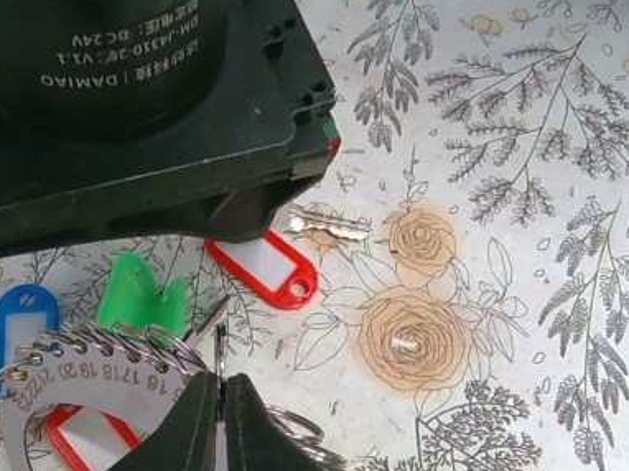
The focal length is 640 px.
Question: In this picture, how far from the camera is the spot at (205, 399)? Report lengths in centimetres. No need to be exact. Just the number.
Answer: 12

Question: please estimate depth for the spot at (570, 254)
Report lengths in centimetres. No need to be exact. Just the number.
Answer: 26

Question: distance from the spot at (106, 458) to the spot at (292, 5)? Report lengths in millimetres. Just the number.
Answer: 147

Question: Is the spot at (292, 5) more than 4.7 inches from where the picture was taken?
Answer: Yes

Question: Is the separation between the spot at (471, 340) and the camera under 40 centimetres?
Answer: Yes

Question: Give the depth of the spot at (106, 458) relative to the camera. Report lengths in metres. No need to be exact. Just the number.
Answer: 0.20

